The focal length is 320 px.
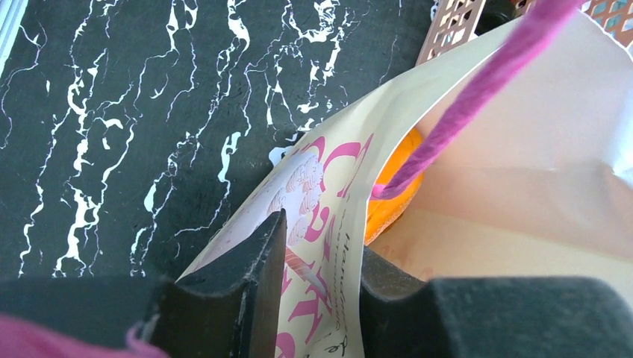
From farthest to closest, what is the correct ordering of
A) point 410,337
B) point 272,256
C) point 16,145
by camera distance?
point 16,145, point 272,256, point 410,337

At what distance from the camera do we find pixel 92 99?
294 millimetres

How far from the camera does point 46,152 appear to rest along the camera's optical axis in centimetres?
28.7

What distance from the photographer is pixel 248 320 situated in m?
0.071

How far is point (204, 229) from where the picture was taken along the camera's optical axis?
31.6 cm

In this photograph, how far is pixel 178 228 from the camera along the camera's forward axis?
31.1 centimetres

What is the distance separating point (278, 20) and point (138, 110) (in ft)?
0.540

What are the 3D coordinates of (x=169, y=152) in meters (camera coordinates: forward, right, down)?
(0.309, -0.135, -0.028)

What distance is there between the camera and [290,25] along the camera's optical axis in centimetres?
33.3

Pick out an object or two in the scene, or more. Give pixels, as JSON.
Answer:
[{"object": "pink cord handle", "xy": [478, 89]}]

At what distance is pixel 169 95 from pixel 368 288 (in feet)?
0.988

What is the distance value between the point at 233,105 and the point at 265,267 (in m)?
0.259

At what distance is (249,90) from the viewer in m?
0.325

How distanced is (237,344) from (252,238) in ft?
0.160

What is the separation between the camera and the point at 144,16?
0.303 metres

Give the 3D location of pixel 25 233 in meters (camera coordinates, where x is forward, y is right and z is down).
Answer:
(0.284, -0.255, 0.045)

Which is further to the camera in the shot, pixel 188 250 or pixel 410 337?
pixel 188 250

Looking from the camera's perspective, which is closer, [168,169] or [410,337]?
[410,337]
